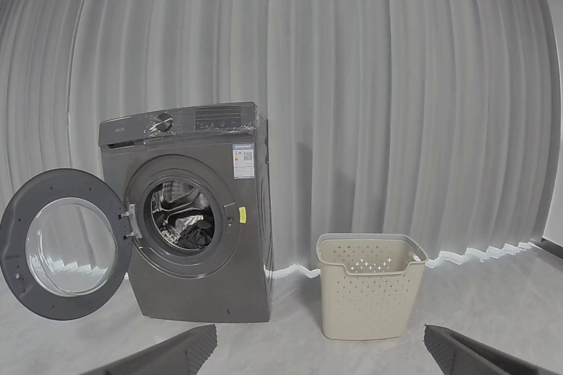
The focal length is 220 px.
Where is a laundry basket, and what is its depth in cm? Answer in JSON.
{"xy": [370, 274], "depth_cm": 69.2}
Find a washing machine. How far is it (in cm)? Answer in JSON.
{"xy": [186, 237], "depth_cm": 85.1}
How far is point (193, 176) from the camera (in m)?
0.68
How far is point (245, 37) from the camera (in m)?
0.90
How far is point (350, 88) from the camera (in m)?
1.01
